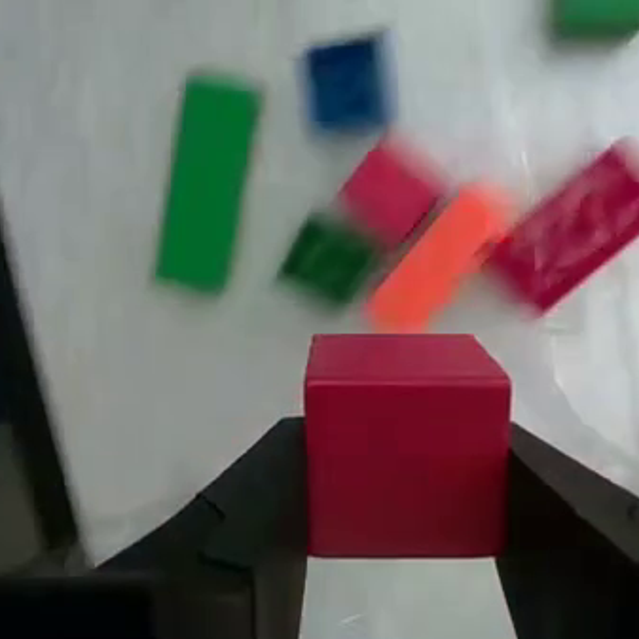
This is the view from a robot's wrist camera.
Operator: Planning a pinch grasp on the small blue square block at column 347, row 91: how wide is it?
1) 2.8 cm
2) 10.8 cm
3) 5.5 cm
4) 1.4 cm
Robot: 1
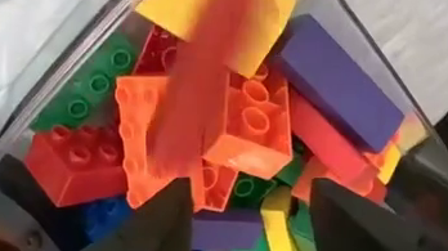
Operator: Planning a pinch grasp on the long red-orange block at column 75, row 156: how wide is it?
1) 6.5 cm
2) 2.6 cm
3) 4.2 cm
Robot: 3
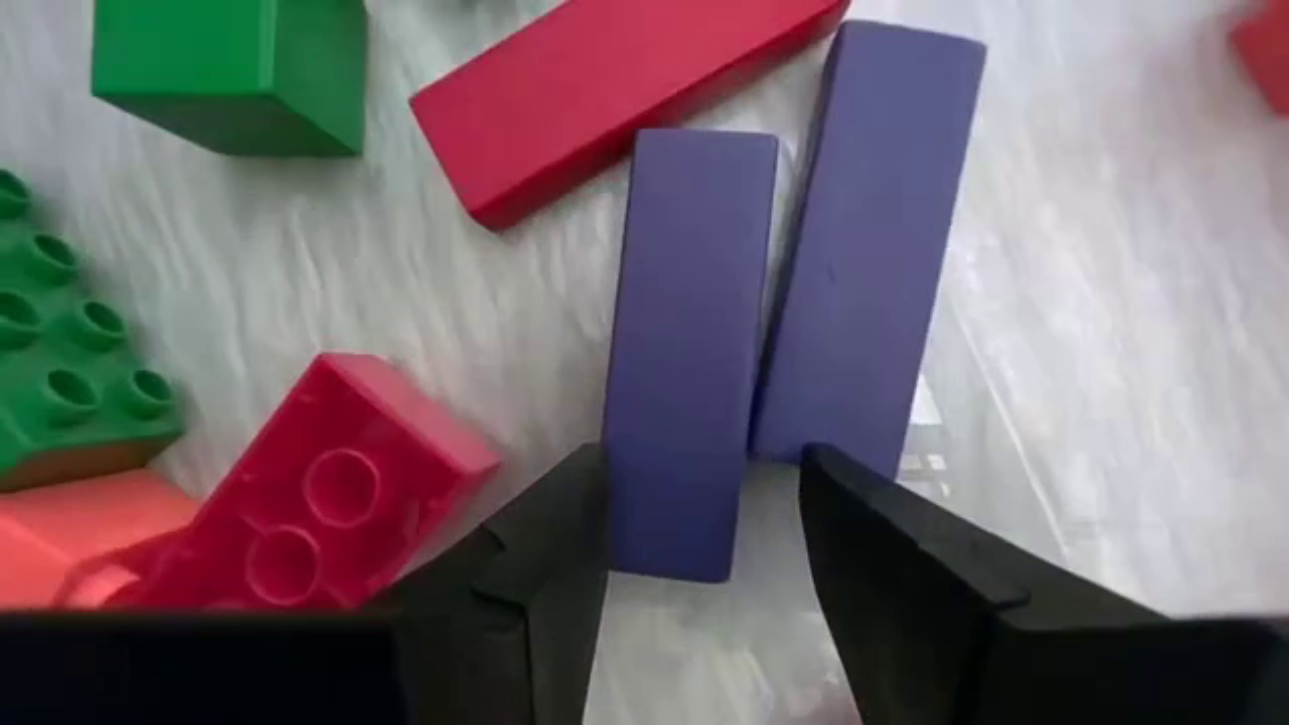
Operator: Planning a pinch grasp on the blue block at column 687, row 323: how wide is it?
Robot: 2.3 cm
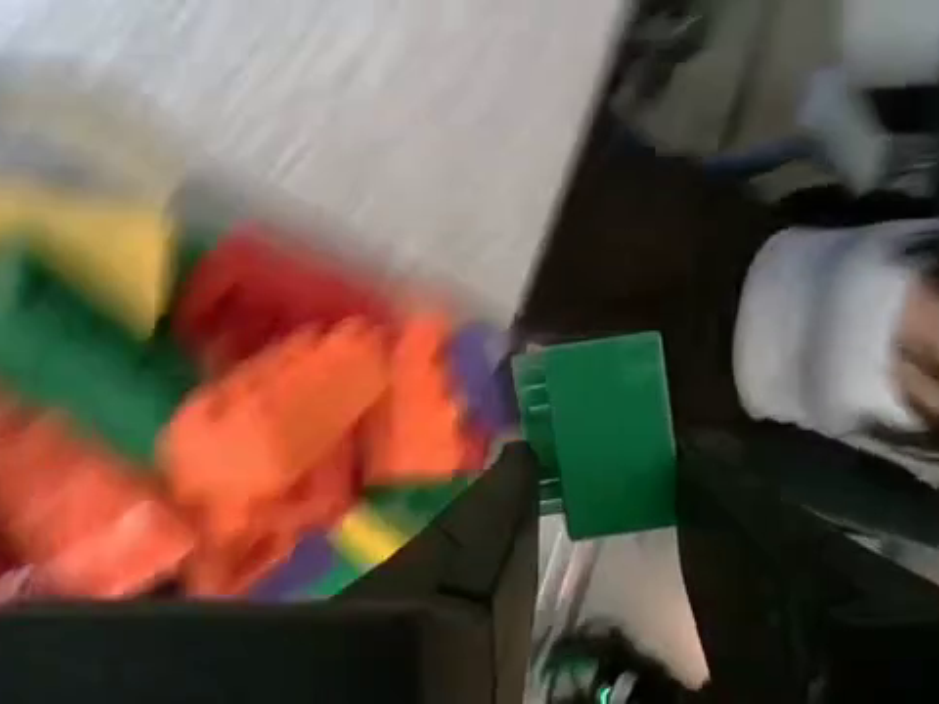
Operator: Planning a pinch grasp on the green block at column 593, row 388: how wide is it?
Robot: 2.2 cm
